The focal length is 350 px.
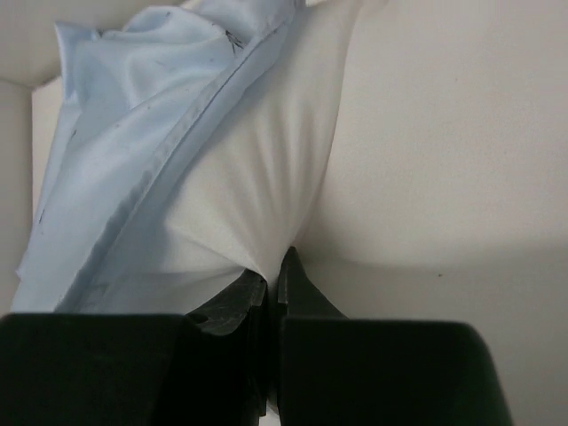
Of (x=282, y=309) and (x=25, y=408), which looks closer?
(x=25, y=408)

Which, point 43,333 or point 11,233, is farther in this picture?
point 11,233

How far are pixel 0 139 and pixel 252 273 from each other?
29.36 inches

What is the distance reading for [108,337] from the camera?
33mm

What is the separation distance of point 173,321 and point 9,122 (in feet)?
2.672

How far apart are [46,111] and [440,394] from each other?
804 mm

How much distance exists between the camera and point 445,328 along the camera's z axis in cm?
3.3

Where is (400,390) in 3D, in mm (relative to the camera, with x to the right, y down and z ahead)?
(9, 15, 29)

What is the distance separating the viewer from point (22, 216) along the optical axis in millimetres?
639

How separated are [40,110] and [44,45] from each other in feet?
0.554

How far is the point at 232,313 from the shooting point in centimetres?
7.8

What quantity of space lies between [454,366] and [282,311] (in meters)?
0.055

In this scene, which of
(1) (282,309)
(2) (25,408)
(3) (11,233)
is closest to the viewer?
(2) (25,408)

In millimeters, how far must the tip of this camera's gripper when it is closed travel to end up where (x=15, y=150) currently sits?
723

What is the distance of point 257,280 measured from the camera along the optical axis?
10.5 cm

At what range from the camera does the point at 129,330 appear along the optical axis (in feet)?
0.108

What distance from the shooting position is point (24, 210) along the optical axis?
0.641m

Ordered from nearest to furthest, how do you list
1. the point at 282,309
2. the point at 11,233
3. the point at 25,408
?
the point at 25,408 < the point at 282,309 < the point at 11,233

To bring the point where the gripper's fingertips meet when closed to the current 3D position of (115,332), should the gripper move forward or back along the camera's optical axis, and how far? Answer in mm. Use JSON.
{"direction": "back", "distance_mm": 116}

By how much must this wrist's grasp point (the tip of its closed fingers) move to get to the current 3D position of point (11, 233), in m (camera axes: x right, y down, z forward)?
(-0.500, 0.023, 0.470)

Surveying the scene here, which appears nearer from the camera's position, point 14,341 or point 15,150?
point 14,341

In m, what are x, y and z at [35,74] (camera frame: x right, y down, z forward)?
(-0.457, -0.241, 0.613)

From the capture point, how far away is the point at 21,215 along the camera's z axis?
0.638m

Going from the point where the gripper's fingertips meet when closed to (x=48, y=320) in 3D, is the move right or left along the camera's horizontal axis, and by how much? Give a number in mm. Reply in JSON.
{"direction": "left", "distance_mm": 18}

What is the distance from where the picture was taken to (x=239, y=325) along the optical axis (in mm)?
68

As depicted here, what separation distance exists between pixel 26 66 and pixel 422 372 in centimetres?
76.8

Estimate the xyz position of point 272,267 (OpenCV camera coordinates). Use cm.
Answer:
(-0.7, 1.9, 11.7)
